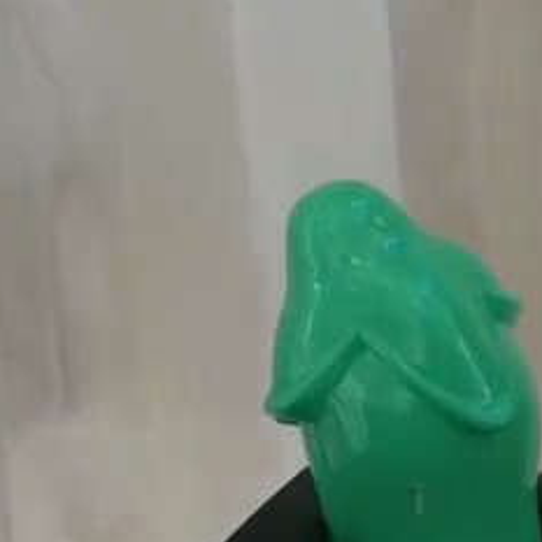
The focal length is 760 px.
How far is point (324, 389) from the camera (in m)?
0.09
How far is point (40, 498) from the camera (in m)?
0.25
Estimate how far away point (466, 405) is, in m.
0.09
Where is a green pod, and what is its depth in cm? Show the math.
Position in the image: (405, 352)
Opposite edges: (314, 492), (535, 482)
Span in the image = √((535 - 314)² + (492 - 482)²) = 221 px
True span ≈ 2.7 cm
Depth = focal length × true span / span in the image = 760 × 2.7 / 221 = 9.3 cm
